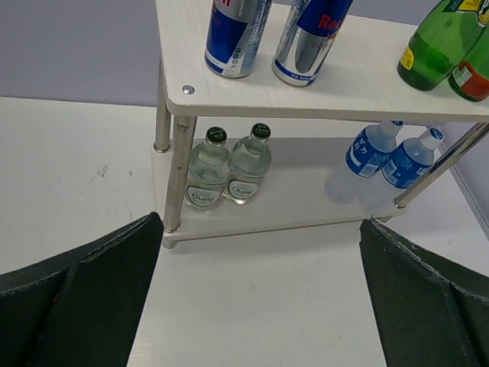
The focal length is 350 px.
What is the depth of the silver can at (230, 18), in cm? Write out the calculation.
Actual size ≈ 4.9 cm
Edges: (211, 15), (265, 24)
Size in the image = √((265 - 211)² + (24 - 15)²) = 55 px
Depth = focal length × actual size / size in the image = 350 × 4.9 / 55 = 31.2 cm
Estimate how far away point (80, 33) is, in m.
0.59
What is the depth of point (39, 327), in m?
0.07
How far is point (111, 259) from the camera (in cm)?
10.4
